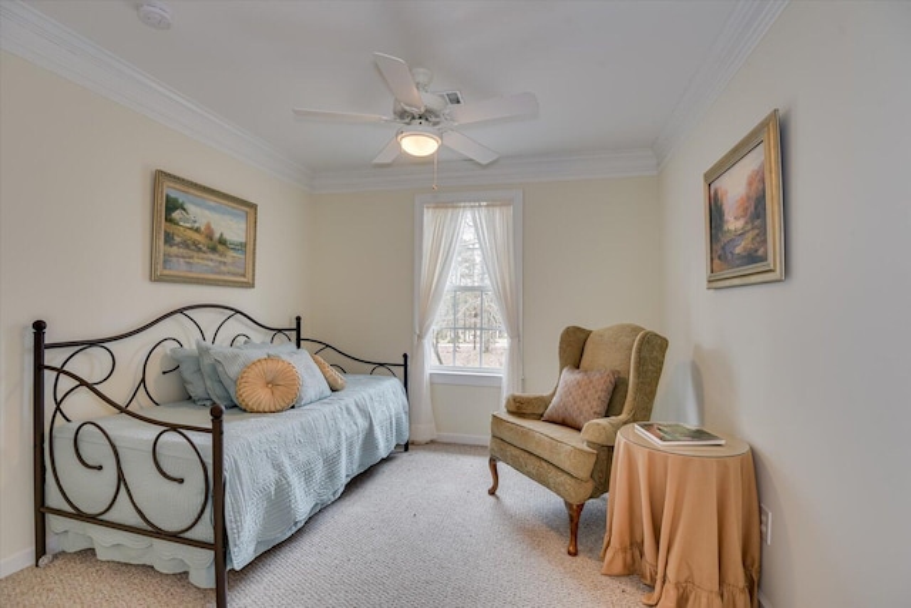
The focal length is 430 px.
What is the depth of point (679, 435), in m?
1.935
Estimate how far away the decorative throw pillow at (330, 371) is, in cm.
312.0
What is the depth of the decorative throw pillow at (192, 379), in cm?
267.4
